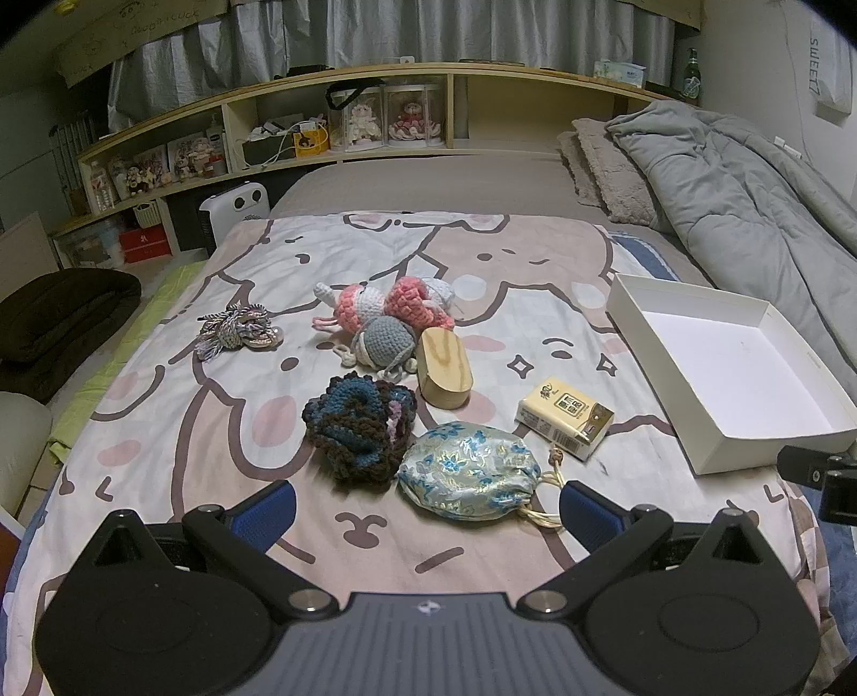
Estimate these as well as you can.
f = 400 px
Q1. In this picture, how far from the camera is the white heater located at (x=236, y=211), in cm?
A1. 101.4

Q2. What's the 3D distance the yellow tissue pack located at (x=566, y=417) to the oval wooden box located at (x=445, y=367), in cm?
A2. 11.9

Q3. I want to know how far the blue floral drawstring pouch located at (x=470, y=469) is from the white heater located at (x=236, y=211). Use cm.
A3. 112.1

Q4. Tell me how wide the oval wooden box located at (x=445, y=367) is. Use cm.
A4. 5.0

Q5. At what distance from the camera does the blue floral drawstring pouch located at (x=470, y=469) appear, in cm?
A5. 27.5

